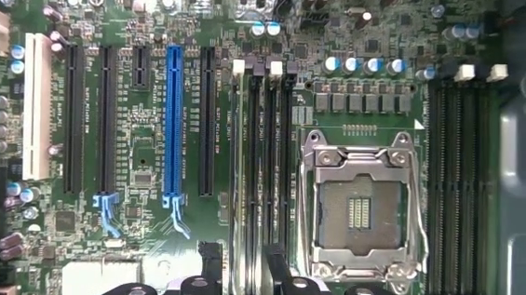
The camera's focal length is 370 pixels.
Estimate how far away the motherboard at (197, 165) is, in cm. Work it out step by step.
Real size ≈ 30.3 cm
Edges: (8, 171), (494, 156)
Size in the image = √((494 - 8)² + (171 - 156)²) = 486 px
Depth = focal length · real size / size in the image = 370 · 30.3 / 486 = 23.1 cm
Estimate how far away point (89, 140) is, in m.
0.226
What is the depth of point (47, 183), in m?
0.225
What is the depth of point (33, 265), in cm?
22.5
